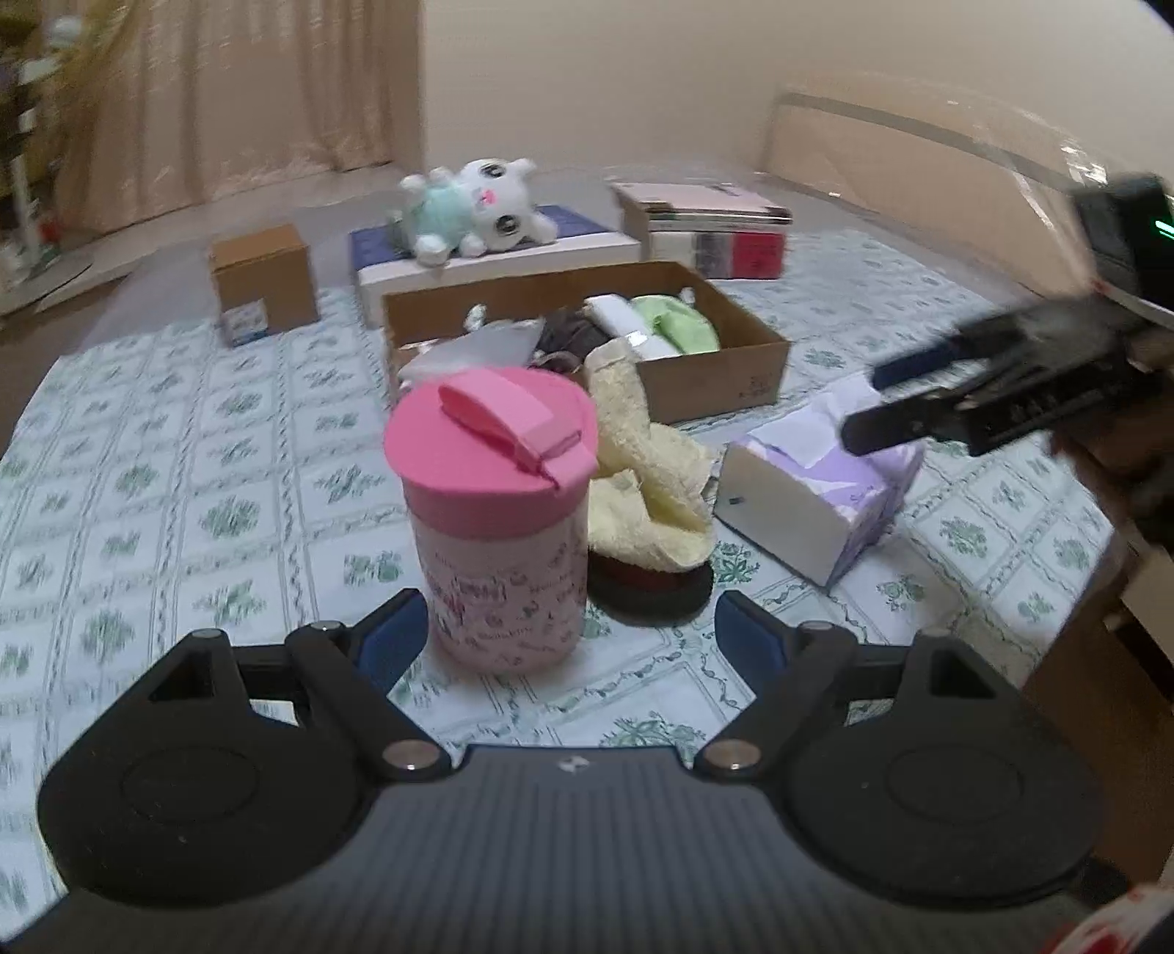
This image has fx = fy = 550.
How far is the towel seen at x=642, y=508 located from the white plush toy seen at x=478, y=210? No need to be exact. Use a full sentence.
Going straight from the towel seen at x=642, y=508 to the white plush toy seen at x=478, y=210 covers 0.45m.
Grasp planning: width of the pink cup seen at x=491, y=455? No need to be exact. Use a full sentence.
A gripper closing on the pink cup seen at x=491, y=455 needs an opening of about 0.07m.
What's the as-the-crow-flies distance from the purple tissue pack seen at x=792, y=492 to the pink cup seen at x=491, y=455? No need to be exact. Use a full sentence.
The purple tissue pack seen at x=792, y=492 and the pink cup seen at x=491, y=455 sit about 0.19m from each other.
